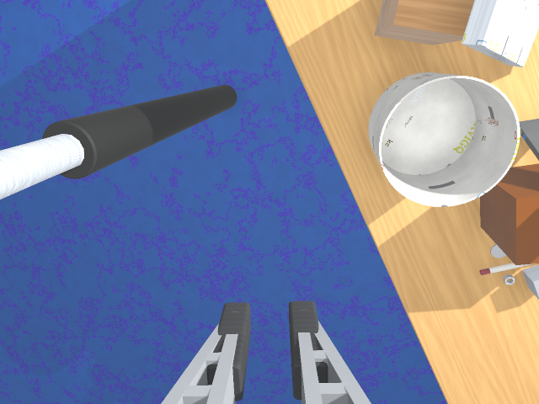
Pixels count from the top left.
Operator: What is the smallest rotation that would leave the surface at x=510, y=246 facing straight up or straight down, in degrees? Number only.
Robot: 90
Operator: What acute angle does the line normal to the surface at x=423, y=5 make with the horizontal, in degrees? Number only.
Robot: 90
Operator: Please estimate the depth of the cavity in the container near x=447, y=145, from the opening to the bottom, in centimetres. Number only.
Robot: 12
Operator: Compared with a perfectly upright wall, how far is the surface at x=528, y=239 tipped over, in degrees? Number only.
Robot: 90
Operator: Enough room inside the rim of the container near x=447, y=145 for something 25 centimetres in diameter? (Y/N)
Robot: N
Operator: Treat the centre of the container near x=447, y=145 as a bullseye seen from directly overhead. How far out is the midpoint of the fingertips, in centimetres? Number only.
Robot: 14
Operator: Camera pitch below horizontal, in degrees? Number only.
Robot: 68
